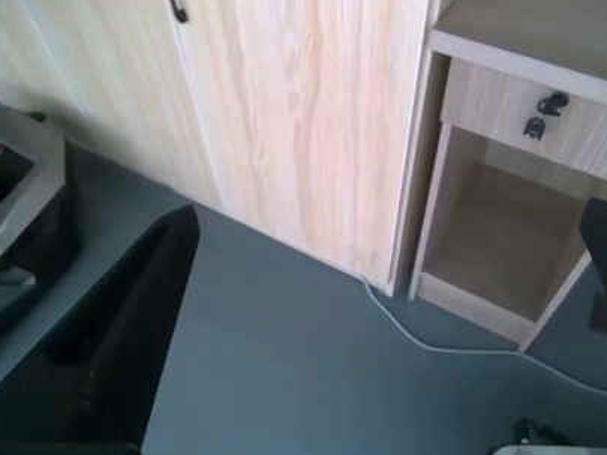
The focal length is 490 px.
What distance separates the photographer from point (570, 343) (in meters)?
1.108

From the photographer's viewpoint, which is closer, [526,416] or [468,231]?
[526,416]

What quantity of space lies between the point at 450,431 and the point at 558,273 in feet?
1.303

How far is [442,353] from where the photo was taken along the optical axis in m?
1.099

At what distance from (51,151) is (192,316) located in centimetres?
49.6

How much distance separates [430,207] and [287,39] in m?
0.390

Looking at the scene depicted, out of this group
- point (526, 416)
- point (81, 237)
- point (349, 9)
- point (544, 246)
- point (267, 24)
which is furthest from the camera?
point (81, 237)

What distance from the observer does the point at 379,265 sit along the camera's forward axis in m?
1.068

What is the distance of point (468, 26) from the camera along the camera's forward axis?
0.649 m

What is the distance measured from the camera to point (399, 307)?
1.178 m

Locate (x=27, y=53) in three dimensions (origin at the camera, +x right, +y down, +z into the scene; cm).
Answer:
(-63.9, -40.6, 120.7)

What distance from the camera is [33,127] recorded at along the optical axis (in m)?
1.220

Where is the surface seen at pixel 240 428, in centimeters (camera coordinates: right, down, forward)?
(-12.8, 41.0, 101.1)

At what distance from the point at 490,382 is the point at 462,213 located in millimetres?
397

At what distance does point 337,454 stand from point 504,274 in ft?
1.715

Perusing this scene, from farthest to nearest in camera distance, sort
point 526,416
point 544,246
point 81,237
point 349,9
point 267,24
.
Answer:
point 81,237 → point 544,246 → point 526,416 → point 267,24 → point 349,9

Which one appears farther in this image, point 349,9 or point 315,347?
point 315,347

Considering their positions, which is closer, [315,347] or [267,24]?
[267,24]

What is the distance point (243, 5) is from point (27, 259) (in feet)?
2.376

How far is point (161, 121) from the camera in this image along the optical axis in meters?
1.105

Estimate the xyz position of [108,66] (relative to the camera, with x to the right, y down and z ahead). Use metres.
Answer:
(-0.402, -0.334, 1.064)

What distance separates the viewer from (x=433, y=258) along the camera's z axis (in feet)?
3.626

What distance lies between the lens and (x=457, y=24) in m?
0.650
